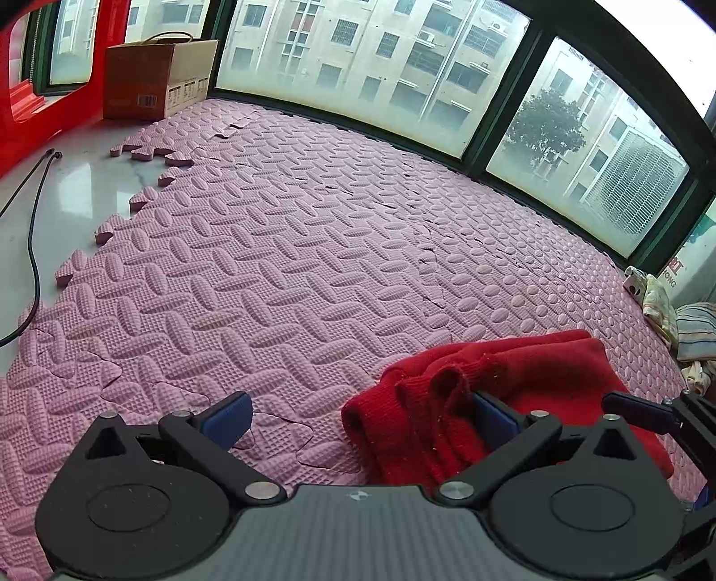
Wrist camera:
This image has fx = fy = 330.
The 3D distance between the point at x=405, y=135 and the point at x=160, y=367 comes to 64.3cm.
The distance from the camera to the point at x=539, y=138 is 57.0cm.
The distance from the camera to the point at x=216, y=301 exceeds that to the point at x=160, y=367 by 4.5cm.
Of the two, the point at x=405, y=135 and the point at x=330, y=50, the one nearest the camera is the point at x=330, y=50.
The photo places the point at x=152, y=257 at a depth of 20.8cm.
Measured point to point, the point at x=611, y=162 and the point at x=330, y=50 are 68.4cm apart.
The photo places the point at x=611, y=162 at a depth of 56.8cm.
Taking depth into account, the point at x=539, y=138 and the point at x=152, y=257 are 73.5cm apart.
